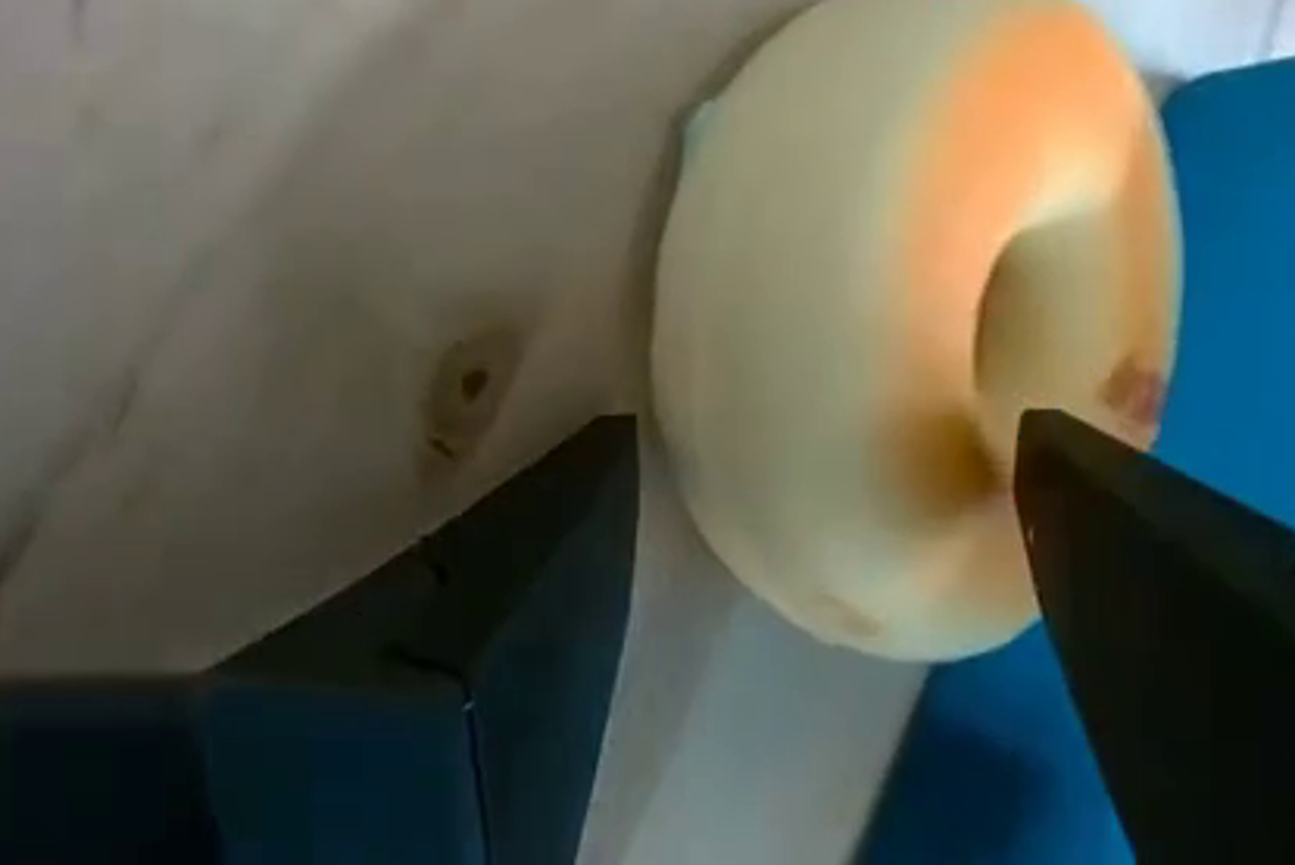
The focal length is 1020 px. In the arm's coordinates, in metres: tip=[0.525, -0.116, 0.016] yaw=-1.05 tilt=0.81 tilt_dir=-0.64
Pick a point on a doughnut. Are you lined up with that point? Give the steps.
Doughnut: at (918, 254)
Going straight down, the gripper lands at: (851, 473)
Offset right in the image ≈ -0.001 m
Offset up in the image ≈ 0.024 m
Image right, in the arm's axes = (cos(yaw), sin(yaw)) = (cos(-1.05), sin(-1.05)) = (0.498, -0.867)
Image up, in the arm's axes = (-sin(yaw), cos(yaw)) = (0.867, 0.498)
Move = offset right * image right + offset up * image up = -0.001 * (0.498, -0.867) + 0.024 * (0.867, 0.498) = (0.020, 0.013) m
Target = tip + move = (0.525, -0.116) + (0.020, 0.013) = (0.545, -0.103) m
Distance to move = sqrt(0.020^2 + 0.013^2) = 0.024 m
Lined up (within 0.02 m)? 0.024 >= 0.02, so no
